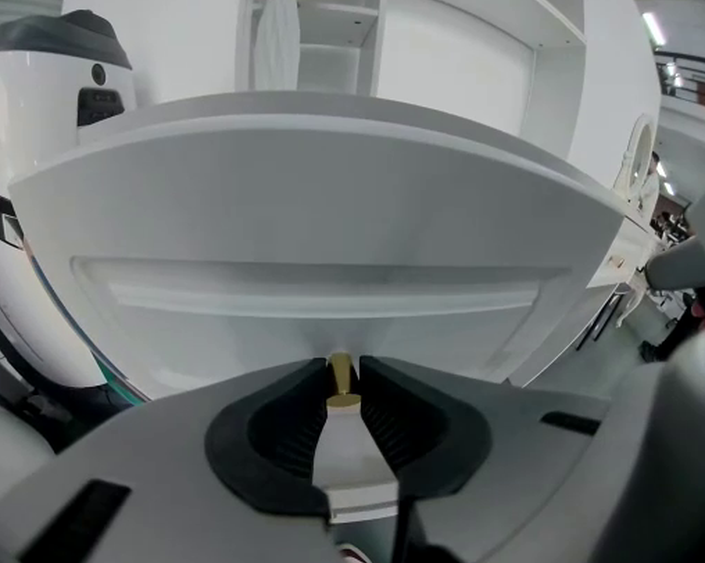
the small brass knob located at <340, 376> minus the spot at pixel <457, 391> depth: 4 cm
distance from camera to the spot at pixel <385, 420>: 8 cm
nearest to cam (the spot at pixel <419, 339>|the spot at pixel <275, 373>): the spot at pixel <275, 373>
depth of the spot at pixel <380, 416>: 9 cm
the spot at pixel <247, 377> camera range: 7 cm
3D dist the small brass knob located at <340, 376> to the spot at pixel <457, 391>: 6 cm
